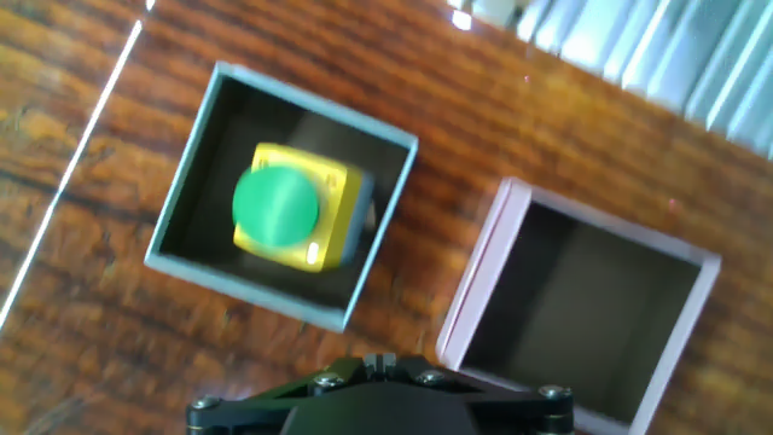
Because of the pink box at <583, 291>, which side of the frame is the risky lane, right or left?
right
If I add a logo on one half, which half keeps it off the pink box at <583, 291>, left or right?
left
